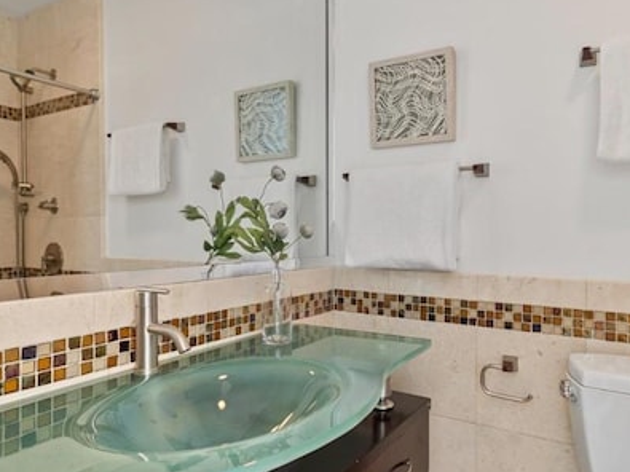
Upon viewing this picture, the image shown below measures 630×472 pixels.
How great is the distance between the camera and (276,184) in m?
1.69

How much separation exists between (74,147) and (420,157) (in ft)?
3.32

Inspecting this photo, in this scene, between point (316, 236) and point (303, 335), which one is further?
point (316, 236)

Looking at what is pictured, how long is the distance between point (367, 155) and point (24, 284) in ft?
3.61

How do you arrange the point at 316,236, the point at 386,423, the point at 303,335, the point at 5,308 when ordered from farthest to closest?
the point at 316,236, the point at 303,335, the point at 386,423, the point at 5,308

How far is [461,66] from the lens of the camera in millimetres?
1499

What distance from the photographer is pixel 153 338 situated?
1110mm

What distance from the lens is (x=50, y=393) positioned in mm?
958

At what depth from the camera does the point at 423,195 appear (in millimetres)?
1488

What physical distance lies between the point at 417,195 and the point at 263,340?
642mm

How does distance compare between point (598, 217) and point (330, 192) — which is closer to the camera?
point (598, 217)

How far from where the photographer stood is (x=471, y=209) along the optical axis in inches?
58.3

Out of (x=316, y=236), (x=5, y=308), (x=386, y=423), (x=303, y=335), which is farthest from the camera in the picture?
(x=316, y=236)

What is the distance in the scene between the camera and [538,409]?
4.46 feet

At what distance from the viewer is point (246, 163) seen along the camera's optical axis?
164 centimetres

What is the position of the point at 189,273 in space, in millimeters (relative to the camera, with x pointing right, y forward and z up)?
(-343, 1347, -103)

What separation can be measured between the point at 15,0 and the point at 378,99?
104 centimetres

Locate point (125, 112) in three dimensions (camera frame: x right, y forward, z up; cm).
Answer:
(-53, 138, 34)

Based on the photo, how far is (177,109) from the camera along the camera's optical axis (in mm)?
1494

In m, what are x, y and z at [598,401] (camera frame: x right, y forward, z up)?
(0.68, 1.11, -0.40)

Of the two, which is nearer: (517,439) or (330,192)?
(517,439)

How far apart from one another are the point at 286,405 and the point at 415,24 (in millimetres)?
1264

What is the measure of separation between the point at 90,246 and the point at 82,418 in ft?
1.71
